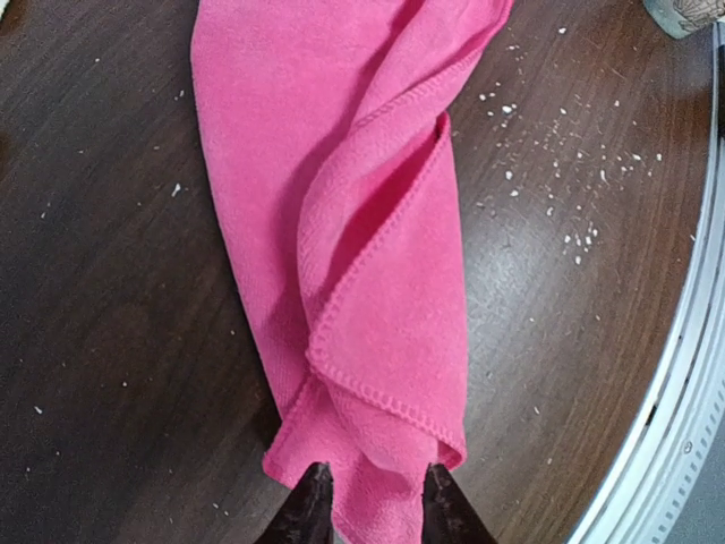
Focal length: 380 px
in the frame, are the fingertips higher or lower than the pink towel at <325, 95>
lower

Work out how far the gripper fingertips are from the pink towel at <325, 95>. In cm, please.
roughly 14.8 cm

